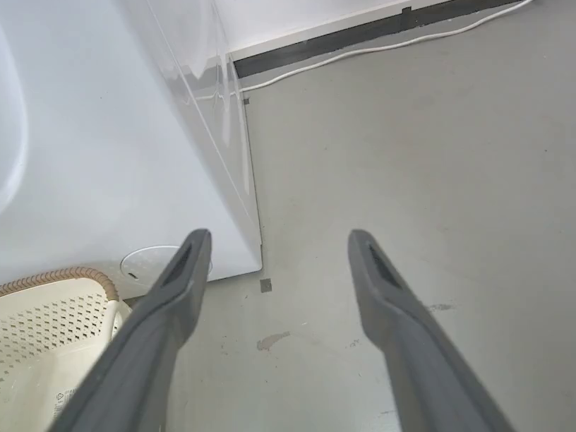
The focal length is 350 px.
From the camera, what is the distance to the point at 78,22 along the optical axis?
0.198 meters

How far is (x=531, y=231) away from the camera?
0.482 metres

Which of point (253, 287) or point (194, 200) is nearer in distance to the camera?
point (194, 200)

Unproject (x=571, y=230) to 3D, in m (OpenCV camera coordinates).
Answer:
(0.379, 0.019, 0.472)

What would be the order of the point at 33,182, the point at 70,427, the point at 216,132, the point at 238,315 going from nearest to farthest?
the point at 70,427
the point at 33,182
the point at 216,132
the point at 238,315

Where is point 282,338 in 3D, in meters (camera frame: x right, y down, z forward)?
(-0.009, 0.162, 0.456)

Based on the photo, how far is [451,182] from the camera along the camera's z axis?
0.550 metres

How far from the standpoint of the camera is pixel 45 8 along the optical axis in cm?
18.9

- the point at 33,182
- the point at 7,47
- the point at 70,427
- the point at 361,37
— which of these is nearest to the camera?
the point at 70,427

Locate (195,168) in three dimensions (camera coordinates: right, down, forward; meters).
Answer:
(-0.085, -0.043, 0.307)

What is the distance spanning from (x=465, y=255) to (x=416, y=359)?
46.3cm

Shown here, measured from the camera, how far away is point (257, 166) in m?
0.648

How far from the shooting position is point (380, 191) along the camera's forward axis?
0.566 meters

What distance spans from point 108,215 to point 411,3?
74.5 cm

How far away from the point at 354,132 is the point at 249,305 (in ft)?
1.214

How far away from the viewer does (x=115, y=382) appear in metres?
0.060

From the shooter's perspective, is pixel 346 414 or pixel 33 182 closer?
pixel 33 182

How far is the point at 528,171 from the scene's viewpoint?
536 mm

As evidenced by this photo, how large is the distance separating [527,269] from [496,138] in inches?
9.24

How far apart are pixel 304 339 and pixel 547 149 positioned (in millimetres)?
477

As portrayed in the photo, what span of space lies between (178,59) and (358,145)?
0.400 m

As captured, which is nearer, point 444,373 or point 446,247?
point 444,373

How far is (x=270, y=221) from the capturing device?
56.9 centimetres
